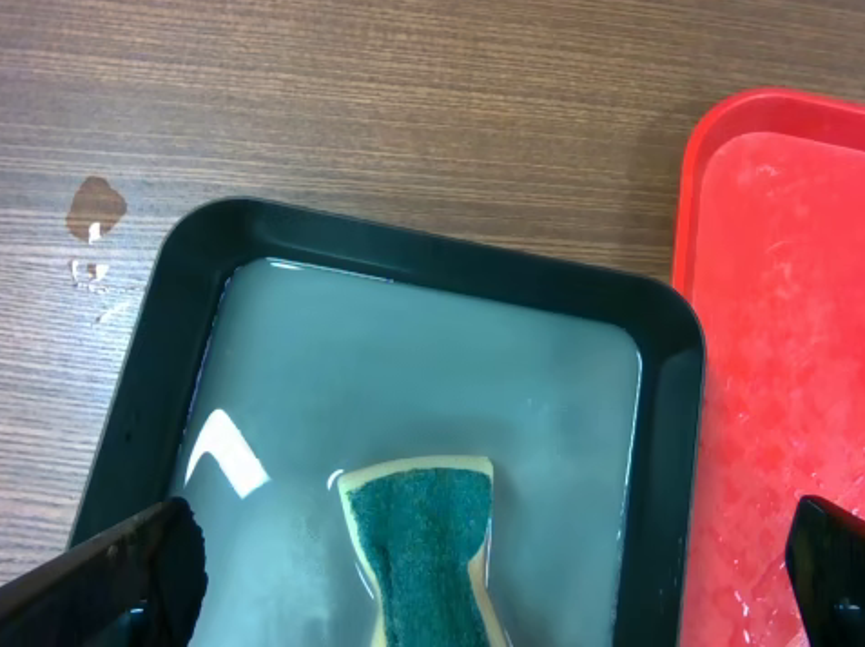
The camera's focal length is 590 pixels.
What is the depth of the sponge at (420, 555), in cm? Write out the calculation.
Real span ≈ 4.3 cm
Edge pixels: (359, 561), (488, 549)
Apparent span = √((488 − 359)² + (561 − 549)²) = 130 px
Distance from the camera = focal length × real span / apparent span = 590 × 4.3 / 130 = 19.5 cm
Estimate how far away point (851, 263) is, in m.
0.266
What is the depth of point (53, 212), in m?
0.236
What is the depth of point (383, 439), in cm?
22.6
